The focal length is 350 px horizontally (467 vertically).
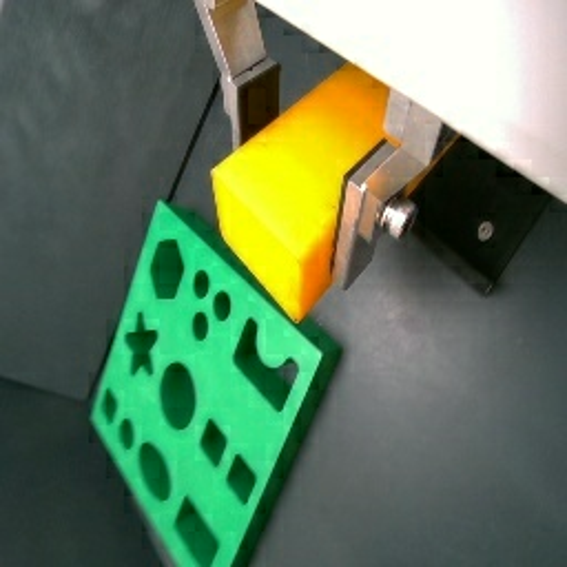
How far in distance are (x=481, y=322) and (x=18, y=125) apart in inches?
19.21

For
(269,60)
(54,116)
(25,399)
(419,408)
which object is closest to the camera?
(269,60)

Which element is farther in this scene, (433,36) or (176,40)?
(176,40)

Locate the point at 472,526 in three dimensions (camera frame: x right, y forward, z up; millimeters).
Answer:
(154, 269, -141)

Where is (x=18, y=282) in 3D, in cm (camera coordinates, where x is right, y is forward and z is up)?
(-33.0, 44.0, 0.3)

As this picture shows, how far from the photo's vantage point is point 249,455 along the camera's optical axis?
0.315 meters

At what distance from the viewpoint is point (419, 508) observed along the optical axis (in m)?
0.288

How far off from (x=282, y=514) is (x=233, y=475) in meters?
0.062

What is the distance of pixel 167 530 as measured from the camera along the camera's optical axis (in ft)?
1.190

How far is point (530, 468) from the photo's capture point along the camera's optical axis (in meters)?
0.252

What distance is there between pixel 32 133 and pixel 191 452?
321mm

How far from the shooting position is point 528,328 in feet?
0.838

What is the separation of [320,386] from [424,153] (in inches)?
9.38

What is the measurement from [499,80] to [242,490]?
0.329m

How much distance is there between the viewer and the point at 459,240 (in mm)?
274

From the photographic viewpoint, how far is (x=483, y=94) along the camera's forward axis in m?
0.064

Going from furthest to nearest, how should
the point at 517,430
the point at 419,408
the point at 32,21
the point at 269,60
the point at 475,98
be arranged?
1. the point at 32,21
2. the point at 419,408
3. the point at 517,430
4. the point at 269,60
5. the point at 475,98

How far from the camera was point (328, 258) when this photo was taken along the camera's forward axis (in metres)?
0.135

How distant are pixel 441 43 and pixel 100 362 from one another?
53.6 cm

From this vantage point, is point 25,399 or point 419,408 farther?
point 25,399

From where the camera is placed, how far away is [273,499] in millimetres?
347

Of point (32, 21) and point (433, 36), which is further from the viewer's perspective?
point (32, 21)

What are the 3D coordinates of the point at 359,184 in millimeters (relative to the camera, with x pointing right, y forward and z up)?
(25, 106, 23)
